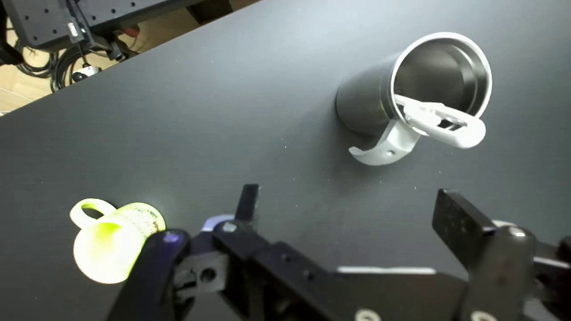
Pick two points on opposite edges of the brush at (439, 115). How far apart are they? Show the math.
True size: about 2.5 cm
Edges: (431, 136), (444, 104)
Size in pixels = sqrt((444 - 431)^2 + (136 - 104)^2) = 35 px
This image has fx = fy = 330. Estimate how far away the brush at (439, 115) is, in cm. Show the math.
Distance = focal length * true size / size in pixels = 330 * 2.5 / 35 = 23.6 cm
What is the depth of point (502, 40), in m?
0.49
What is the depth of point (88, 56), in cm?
123.6
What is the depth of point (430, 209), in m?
0.53
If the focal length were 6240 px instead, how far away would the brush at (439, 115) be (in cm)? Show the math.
Distance = focal length * true size / size in pixels = 6240 * 2.5 / 35 = 445.7 cm
